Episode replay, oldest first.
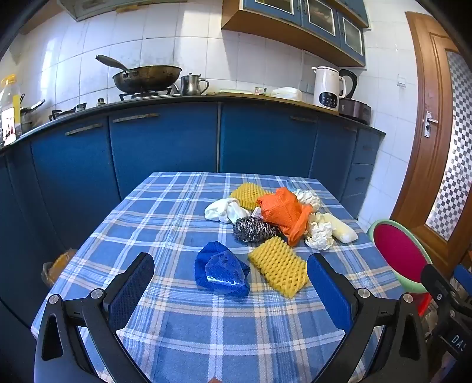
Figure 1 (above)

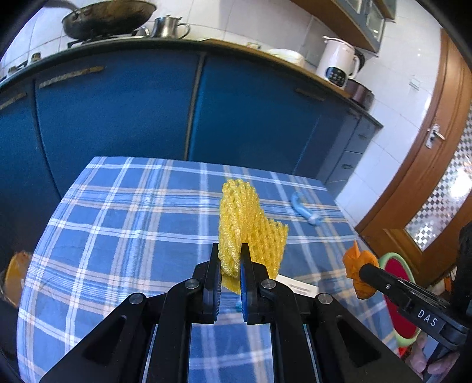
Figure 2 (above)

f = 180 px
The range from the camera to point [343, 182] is 118.7 cm.
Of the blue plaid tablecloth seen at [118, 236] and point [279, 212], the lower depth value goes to the blue plaid tablecloth seen at [118, 236].
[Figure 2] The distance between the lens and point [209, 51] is 29.0 cm.
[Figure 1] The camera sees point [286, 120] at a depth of 66.6 cm.
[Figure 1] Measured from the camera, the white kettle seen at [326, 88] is 79.5 cm away.
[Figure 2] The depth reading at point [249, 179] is 35.9 cm.
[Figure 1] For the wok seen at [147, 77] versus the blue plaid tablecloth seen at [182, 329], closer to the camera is the blue plaid tablecloth.
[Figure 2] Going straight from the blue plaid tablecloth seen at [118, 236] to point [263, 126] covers 47.3 cm.
